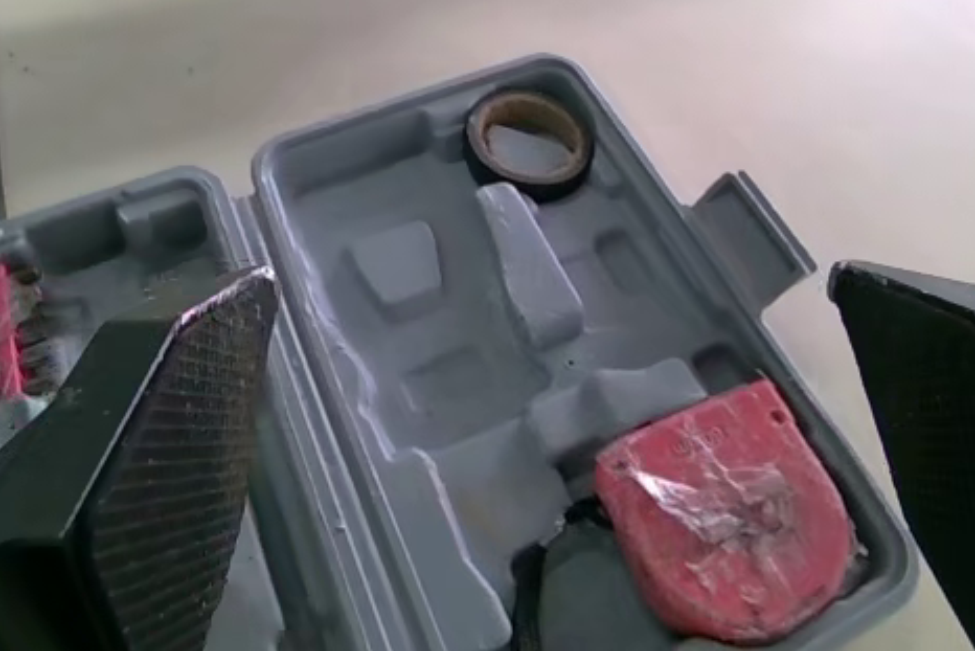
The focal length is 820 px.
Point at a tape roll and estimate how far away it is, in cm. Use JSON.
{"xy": [536, 122], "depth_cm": 28.7}
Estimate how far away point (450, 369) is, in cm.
24.0
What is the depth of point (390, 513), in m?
0.204
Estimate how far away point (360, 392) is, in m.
0.225
